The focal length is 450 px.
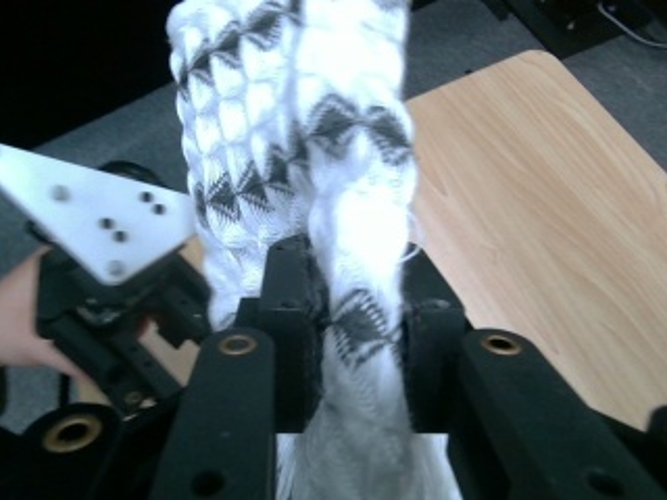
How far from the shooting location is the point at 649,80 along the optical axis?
1285mm

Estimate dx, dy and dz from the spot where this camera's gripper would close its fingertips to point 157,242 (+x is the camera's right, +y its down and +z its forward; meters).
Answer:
(-0.070, -0.011, 0.058)

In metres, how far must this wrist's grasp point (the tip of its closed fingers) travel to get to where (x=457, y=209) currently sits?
0.369

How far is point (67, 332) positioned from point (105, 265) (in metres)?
0.051

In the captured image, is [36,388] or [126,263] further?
[36,388]

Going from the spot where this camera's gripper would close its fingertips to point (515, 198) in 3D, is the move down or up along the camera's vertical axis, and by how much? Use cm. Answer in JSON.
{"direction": "up", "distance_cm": 5.9}

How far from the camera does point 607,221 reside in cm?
44.0

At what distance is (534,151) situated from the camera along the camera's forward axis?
0.478 metres

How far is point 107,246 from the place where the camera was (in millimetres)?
161

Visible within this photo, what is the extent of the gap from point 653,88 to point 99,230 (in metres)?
1.524

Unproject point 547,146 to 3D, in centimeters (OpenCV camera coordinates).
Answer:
(21.9, -10.6, 47.9)

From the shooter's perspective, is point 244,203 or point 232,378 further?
point 244,203

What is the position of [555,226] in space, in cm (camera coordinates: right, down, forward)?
(21.0, -2.3, 44.3)

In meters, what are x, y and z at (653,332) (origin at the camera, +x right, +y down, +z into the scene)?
(0.268, 0.069, 0.395)

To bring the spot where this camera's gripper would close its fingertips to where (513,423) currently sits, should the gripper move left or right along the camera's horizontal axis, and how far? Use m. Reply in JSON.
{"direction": "right", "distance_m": 0.020}

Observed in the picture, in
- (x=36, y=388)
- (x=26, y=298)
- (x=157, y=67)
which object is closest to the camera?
(x=26, y=298)

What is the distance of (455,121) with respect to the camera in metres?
0.499

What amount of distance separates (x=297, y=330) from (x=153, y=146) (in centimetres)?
130.6

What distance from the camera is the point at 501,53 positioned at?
137.9 centimetres

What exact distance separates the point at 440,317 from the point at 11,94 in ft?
4.559

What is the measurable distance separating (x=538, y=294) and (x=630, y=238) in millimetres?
104

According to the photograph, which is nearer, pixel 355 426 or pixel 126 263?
pixel 355 426

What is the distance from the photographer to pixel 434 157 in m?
0.484

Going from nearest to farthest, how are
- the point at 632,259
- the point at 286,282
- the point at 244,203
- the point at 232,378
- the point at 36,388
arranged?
the point at 232,378, the point at 286,282, the point at 244,203, the point at 632,259, the point at 36,388

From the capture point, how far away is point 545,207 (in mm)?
452

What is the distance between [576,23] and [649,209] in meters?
1.203

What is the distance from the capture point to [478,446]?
63 mm
